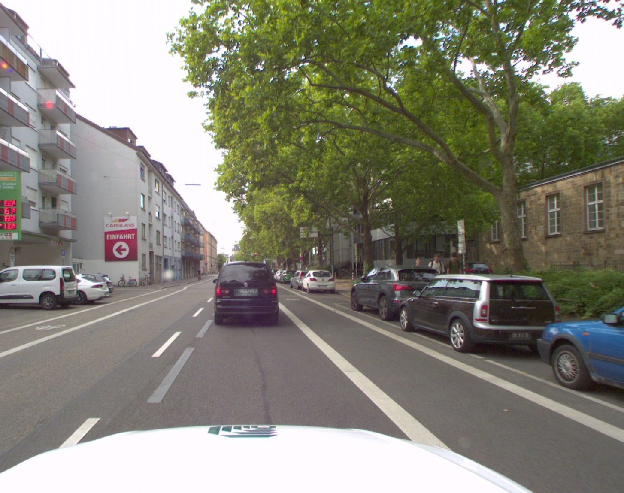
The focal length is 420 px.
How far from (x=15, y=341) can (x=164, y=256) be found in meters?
40.6

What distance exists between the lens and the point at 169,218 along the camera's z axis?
53286 millimetres

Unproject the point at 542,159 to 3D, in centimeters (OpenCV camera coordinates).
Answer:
(2367, -895, 5032)

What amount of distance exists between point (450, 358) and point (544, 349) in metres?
1.49

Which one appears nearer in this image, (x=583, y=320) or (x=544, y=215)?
(x=583, y=320)

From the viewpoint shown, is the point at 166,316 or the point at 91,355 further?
the point at 166,316

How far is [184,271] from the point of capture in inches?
2597

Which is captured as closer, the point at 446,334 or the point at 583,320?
the point at 583,320

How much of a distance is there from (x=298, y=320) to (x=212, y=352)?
4.98 metres

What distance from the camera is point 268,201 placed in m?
49.4

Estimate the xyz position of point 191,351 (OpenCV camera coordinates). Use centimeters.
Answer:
(-226, 191, 730)

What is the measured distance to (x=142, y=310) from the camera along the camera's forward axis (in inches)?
593

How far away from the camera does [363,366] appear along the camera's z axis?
262 inches

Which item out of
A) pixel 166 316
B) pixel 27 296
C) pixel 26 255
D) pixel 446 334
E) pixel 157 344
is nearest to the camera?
pixel 157 344

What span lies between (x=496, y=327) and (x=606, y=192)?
28271mm

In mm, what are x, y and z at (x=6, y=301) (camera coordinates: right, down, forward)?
(-12575, 2220, 15033)

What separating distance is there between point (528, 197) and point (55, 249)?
3933 centimetres

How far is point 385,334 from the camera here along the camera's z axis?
33.1 feet

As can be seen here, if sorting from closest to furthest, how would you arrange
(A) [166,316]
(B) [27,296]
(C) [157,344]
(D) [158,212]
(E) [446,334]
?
1. (C) [157,344]
2. (E) [446,334]
3. (A) [166,316]
4. (B) [27,296]
5. (D) [158,212]

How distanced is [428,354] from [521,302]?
1.77m

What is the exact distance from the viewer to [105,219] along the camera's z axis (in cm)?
3510

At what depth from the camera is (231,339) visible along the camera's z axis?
28.7ft

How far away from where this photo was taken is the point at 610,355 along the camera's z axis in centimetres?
543
